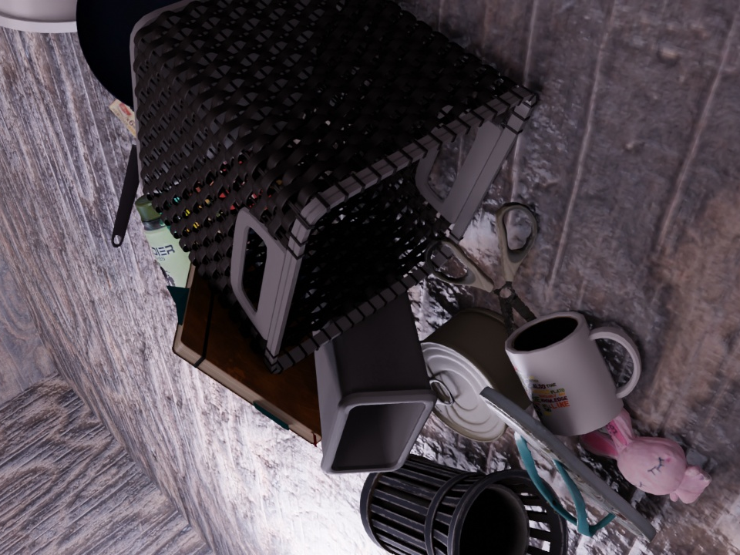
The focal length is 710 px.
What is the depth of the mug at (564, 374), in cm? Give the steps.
Opposite edges: (546, 314), (603, 427)
Real size across the line of sight ≈ 11.5 cm
Apparent size = √((603 − 546)² + (427 − 314)²) = 127 px
Depth = focal length × real size ÷ apparent size = 710 × 11.5 ÷ 127 = 64.3 cm
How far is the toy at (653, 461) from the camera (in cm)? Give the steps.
Opposite edges: (606, 426), (698, 497)
Real size across the line of sight ≈ 10.9 cm
Apparent size = √((698 − 606)² + (497 − 426)²) = 116 px
Depth = focal length × real size ÷ apparent size = 710 × 10.9 ÷ 116 = 66.7 cm
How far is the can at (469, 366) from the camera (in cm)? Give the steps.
Opposite edges: (454, 315), (493, 441)
Real size across the line of sight ≈ 14.2 cm
Apparent size = √((493 − 454)² + (441 − 315)²) = 132 px
Depth = focal length × real size ÷ apparent size = 710 × 14.2 ÷ 132 = 76.4 cm
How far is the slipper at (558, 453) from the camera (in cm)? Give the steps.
Opposite edges: (485, 387), (651, 540)
Real size across the line of sight ≈ 22.0 cm
Apparent size = √((651 − 485)² + (540 − 387)²) = 226 px
Depth = focal length × real size ÷ apparent size = 710 × 22.0 ÷ 226 = 69.1 cm
